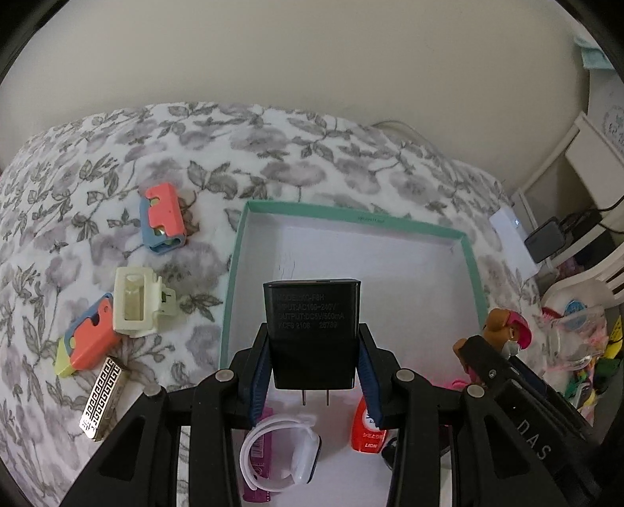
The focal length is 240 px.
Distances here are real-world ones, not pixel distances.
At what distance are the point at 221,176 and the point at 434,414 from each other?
25.7cm

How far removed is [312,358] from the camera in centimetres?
10.0

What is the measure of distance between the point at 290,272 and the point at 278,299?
10.1cm

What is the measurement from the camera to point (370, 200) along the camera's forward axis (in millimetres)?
261

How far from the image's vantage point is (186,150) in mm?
256

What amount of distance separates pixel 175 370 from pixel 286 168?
9.02 inches

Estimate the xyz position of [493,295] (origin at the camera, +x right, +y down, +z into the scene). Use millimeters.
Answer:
(222, 47, 235)

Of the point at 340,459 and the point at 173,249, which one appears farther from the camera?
the point at 173,249

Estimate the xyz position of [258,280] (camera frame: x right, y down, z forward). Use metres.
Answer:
(-0.043, 0.022, 0.192)

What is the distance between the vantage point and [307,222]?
0.720 feet

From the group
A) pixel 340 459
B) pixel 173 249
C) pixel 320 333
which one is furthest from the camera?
pixel 173 249

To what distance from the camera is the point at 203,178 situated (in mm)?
236

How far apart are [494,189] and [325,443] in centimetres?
48.2

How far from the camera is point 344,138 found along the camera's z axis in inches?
12.40

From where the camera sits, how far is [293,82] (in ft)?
1.052

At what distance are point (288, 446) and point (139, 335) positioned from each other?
140mm

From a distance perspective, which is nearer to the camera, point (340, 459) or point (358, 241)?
point (340, 459)

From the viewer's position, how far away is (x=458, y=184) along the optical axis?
0.326m

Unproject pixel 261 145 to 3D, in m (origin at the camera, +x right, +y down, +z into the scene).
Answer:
(-0.062, -0.133, 0.276)

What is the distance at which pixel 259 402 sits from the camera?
0.237 feet

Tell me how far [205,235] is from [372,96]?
0.333 metres

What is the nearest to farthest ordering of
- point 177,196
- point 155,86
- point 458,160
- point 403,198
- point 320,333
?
point 320,333 → point 177,196 → point 403,198 → point 155,86 → point 458,160

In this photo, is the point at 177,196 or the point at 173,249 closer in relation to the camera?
the point at 173,249
